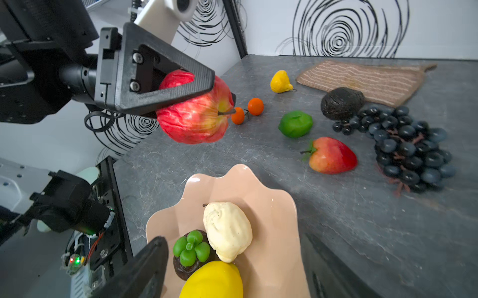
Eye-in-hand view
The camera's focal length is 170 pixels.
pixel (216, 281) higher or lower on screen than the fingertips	lower
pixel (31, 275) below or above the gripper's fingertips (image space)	below
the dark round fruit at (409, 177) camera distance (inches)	8.6
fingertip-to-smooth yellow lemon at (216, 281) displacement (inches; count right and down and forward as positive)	(-0.7, 5.1, 1.8)
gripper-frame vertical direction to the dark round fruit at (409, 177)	down
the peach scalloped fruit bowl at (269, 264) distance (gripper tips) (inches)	6.7
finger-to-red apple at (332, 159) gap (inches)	9.0
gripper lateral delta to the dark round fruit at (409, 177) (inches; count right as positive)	9.1
